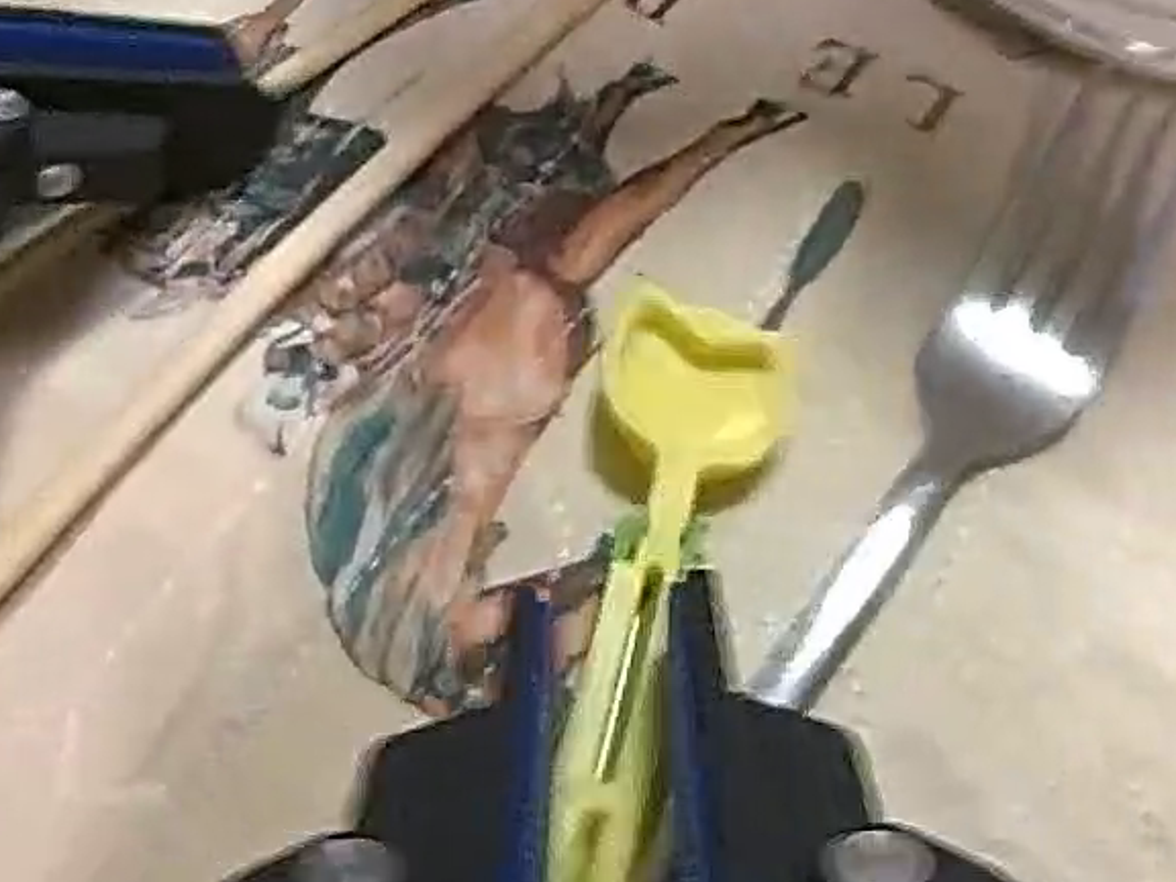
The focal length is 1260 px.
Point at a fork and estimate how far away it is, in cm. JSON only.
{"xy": [1017, 356], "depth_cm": 16.2}
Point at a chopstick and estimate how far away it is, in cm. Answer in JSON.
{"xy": [450, 96], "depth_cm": 19.1}
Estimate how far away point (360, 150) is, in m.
0.18
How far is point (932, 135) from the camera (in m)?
0.19
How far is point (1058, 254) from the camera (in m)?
0.17
